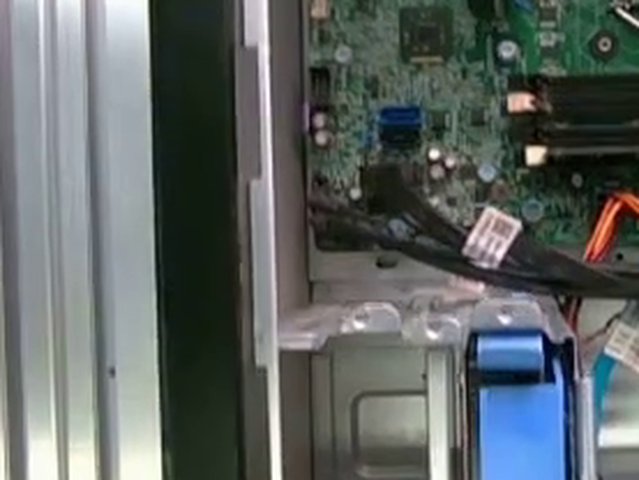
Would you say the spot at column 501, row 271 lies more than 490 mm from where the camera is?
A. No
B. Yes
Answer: A.
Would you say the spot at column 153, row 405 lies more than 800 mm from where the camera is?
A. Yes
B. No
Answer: B.
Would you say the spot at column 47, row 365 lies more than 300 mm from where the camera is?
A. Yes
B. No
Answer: A.
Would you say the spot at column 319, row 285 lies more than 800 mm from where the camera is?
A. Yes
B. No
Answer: B.
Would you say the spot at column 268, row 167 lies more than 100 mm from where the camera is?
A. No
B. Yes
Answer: B.
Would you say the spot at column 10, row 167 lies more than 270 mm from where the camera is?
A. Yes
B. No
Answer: A.
